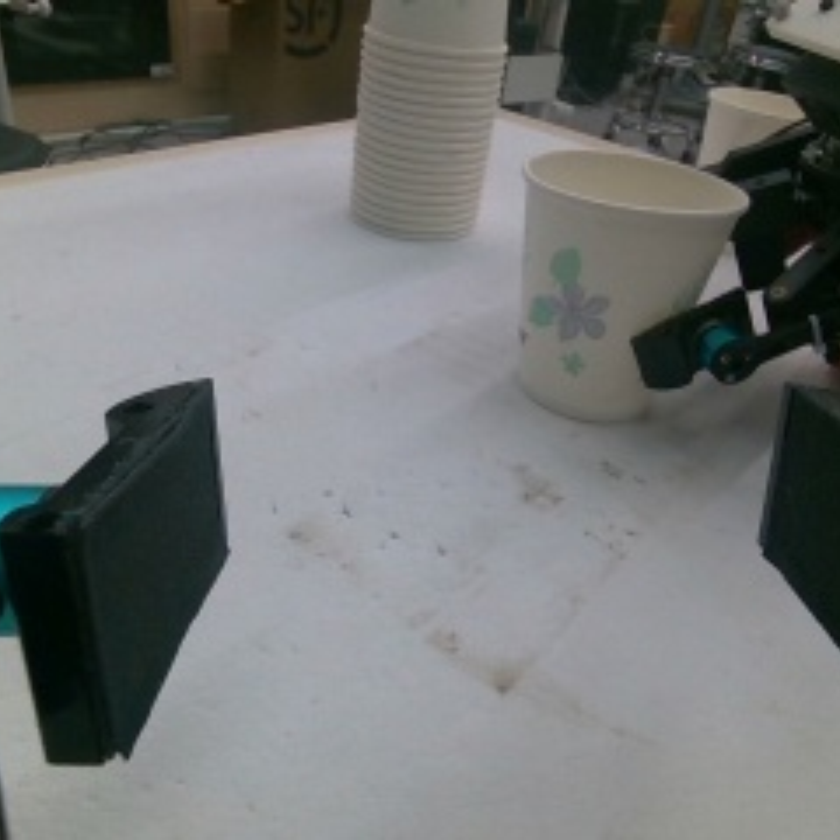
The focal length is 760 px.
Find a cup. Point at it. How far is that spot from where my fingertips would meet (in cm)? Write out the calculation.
Where the fingertips would meet: at (492, 469), depth ≈ 11.4 cm
Cup: at (631, 215), depth ≈ 23.4 cm
Ahead = object depth − fingertip depth = 23.4 − 11.4 = 12.0 cm
Right of the fingertips ≈ 5.3 cm
Down from the fingertips ≈ -7.0 cm
Total distance = √(ahead² + right² + down²) = √(12.0² + 5.3² + (-7.0)²) = 14.9 cm
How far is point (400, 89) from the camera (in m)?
0.365
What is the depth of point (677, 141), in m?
3.295
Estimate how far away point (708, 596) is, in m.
0.213
